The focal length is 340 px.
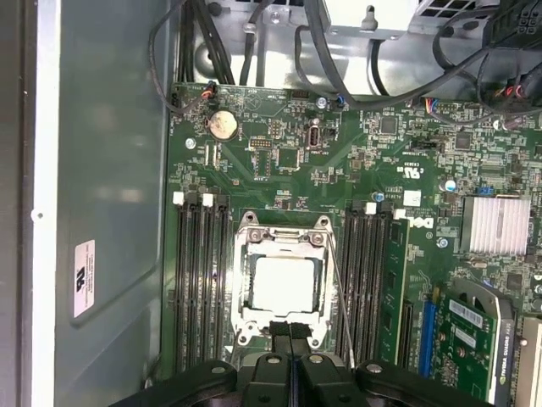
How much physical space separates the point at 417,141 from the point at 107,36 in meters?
0.213

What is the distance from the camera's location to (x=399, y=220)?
0.237 meters

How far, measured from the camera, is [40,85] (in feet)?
0.325

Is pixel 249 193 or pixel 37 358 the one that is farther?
pixel 249 193

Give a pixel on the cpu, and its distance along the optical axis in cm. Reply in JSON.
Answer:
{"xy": [287, 282], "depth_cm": 25.0}

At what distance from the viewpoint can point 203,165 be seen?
25.0cm

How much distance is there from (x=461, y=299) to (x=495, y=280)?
6.1cm

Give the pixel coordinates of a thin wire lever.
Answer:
(340, 292)

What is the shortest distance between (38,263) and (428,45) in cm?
29.2

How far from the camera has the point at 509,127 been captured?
0.836ft

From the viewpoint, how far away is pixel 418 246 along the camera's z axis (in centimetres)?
26.0

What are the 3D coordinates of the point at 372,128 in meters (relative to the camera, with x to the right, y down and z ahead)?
(0.076, -0.060, 0.252)

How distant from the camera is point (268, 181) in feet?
0.829

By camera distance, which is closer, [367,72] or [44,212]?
[44,212]

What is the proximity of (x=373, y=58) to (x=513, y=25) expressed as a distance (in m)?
0.092

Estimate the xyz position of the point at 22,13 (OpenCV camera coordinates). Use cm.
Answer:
(-7.3, -5.6, 9.7)

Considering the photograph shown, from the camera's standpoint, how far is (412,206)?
257mm

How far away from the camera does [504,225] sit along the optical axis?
9.82 inches

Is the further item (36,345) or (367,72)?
(367,72)
